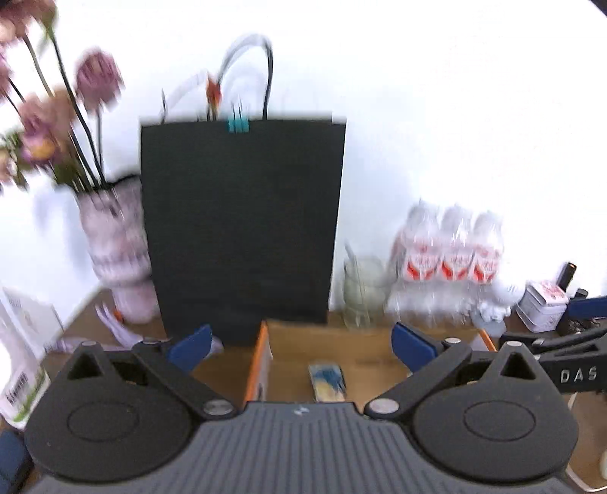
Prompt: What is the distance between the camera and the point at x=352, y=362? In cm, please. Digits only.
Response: 39.2

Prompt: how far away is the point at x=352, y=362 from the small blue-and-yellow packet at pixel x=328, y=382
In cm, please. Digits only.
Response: 6.8

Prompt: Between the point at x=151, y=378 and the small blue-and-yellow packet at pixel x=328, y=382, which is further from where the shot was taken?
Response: small blue-and-yellow packet at pixel x=328, y=382

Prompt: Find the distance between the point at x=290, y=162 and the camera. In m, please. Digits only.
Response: 0.299

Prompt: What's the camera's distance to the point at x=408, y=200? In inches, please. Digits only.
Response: 16.3

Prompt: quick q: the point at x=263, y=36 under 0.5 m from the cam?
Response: yep

